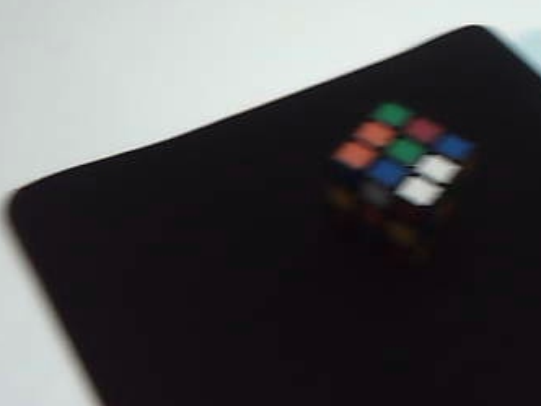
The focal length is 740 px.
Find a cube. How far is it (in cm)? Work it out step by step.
Location: (398, 170)
Opposite edges: (365, 230), (428, 118)
Apparent size = sqrt((428 - 365)**2 + (230 - 118)**2) = 129 px
True size ~ 7.1 cm
Distance = focal length * true size / apparent size = 740 * 7.1 / 129 = 40.7 cm
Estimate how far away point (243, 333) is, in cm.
37.6
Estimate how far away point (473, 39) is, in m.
0.551
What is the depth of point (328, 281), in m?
0.402
